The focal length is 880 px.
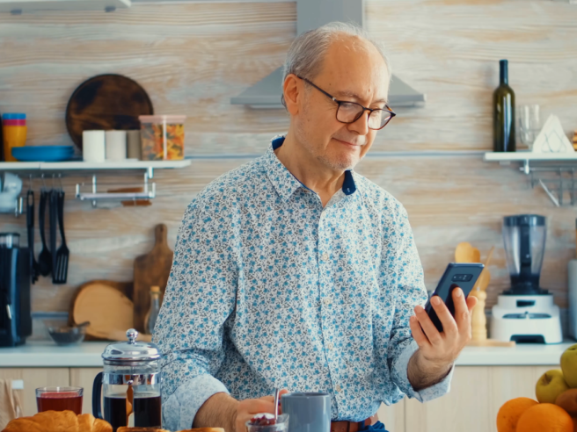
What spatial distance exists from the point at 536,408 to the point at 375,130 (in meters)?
0.69

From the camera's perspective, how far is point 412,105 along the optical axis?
133 inches

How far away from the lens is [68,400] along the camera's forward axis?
140 cm

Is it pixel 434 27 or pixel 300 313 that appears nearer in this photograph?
pixel 300 313

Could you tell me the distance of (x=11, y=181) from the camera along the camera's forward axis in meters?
3.44

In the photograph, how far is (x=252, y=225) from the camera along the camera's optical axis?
1804mm

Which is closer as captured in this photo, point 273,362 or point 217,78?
point 273,362

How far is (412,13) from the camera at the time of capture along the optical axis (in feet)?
11.3

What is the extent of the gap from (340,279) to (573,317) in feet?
5.82

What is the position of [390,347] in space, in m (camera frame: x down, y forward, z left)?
(0.28, 1.84, -0.21)

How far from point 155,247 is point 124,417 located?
2087mm

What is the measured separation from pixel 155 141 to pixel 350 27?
1640 millimetres

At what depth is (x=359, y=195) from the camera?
6.24 feet

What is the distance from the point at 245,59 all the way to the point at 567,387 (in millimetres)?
2422

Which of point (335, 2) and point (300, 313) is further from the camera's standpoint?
point (335, 2)

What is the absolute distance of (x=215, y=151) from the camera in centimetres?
348

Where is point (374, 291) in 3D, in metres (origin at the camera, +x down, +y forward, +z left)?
(0.16, 1.84, -0.18)

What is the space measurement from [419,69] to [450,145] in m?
0.32

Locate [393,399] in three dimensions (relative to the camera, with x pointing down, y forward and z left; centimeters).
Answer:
(38, 183, -22)

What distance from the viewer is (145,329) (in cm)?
336

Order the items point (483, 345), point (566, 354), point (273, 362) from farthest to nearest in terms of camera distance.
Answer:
1. point (483, 345)
2. point (273, 362)
3. point (566, 354)

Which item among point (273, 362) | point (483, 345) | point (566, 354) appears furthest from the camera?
point (483, 345)

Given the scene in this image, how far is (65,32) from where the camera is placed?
3.52m
